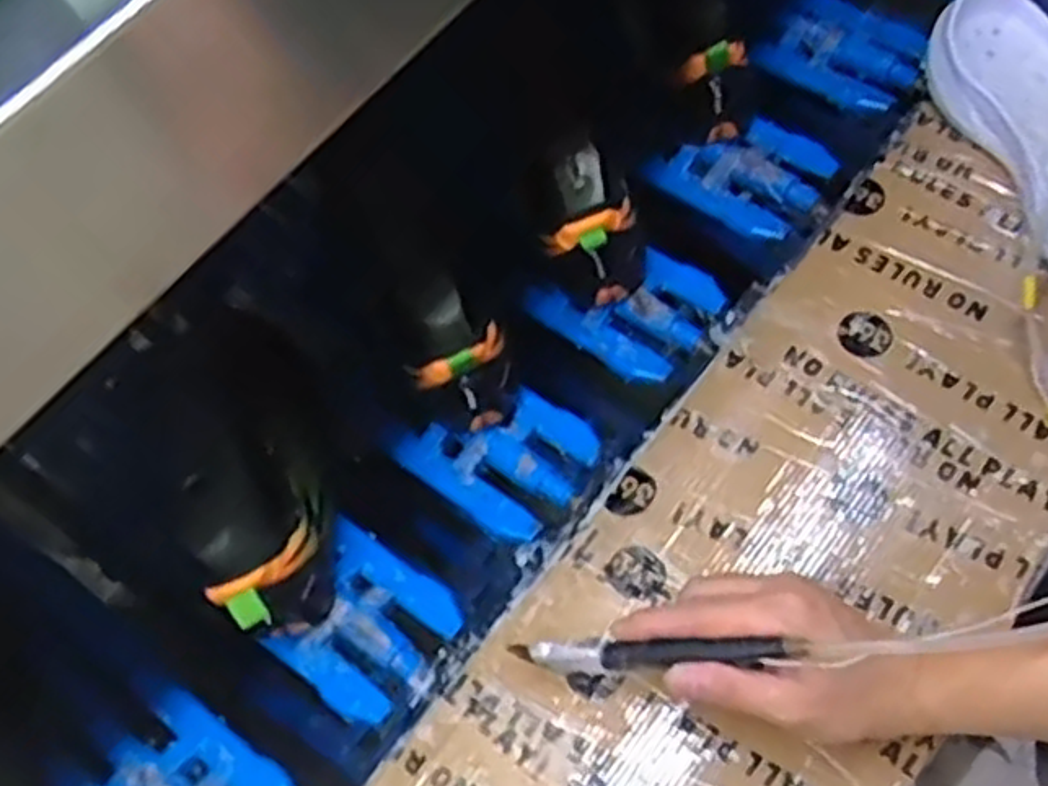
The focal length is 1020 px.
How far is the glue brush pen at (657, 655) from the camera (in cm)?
52.3
